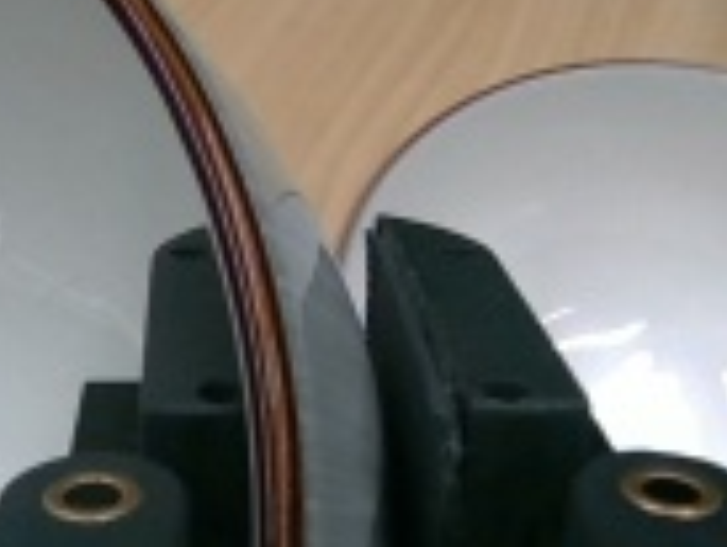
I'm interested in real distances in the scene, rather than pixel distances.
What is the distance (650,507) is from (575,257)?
0.477ft

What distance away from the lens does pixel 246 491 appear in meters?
0.082

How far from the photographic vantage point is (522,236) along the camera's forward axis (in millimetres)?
221

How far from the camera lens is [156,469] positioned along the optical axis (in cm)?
7.7

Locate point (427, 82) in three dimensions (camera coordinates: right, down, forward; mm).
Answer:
(21, -65, 410)

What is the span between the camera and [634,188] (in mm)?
222

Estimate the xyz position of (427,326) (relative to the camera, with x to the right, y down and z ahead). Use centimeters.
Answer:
(0.5, 0.5, 9.7)

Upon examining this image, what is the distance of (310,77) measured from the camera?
418 millimetres

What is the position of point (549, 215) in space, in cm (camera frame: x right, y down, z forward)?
(3.4, -1.0, 22.2)

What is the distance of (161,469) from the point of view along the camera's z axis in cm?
7.7

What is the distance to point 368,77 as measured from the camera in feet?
1.363

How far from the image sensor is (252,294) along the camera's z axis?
0.085 meters

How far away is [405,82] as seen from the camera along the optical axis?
41.2cm
